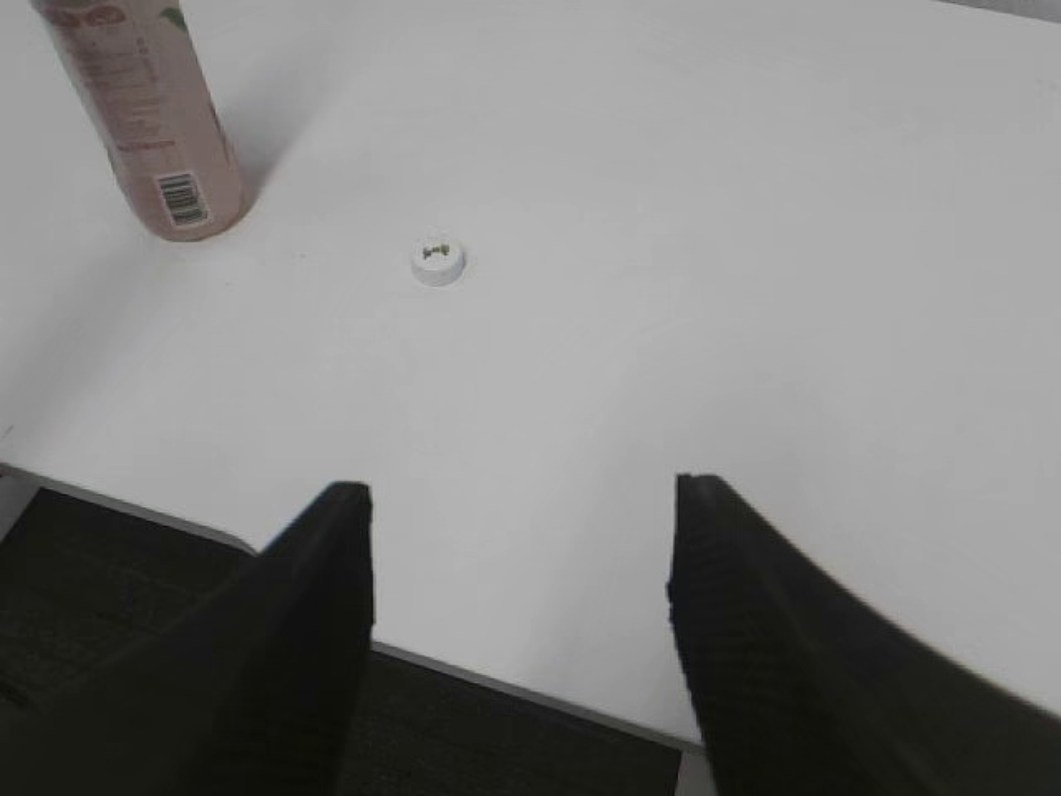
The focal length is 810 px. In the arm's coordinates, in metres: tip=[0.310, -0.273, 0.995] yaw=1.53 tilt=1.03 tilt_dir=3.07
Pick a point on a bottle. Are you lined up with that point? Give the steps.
Bottle: at (126, 50)
Going straight down, the gripper lands at: (478, 788)
Error right in the picture ~ -0.176 m
Error up in the picture ~ 0.302 m
Picture right, in the arm's axes = (cos(yaw), sin(yaw)) = (cos(1.53), sin(1.53)) = (0.041, 0.999)
Picture up, in the arm's axes = (-sin(yaw), cos(yaw)) = (-0.999, 0.041)
Move = error right * picture right + error up * picture up = -0.176 * (0.041, 0.999) + 0.302 * (-0.999, 0.041) = (-0.309, -0.163) m
New position = tip + move = (0.310, -0.273) + (-0.309, -0.163) = (0.001, -0.436) m
Distance to move = sqrt((-0.309)**2 + (-0.163)**2) = 0.349 m
Lined up (within 0.02 m)? 0.349 >= 0.02, so no
